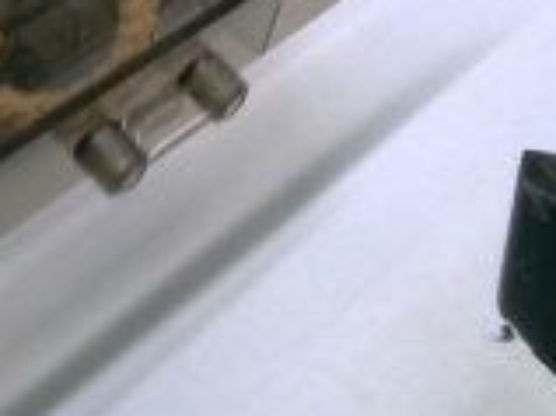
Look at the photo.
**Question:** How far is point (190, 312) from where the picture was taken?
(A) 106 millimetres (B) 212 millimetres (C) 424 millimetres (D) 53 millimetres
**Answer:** (B) 212 millimetres

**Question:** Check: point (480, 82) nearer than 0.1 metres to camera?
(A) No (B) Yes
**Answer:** (A) No

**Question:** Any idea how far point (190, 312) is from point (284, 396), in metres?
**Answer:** 0.032 metres.

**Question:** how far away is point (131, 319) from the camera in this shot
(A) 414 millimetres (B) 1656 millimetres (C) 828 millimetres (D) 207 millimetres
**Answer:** (D) 207 millimetres

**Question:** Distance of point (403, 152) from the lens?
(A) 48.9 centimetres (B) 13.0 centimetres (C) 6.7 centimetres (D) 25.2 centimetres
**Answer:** (D) 25.2 centimetres

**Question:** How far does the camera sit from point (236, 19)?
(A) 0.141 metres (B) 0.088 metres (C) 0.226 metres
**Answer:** (A) 0.141 metres

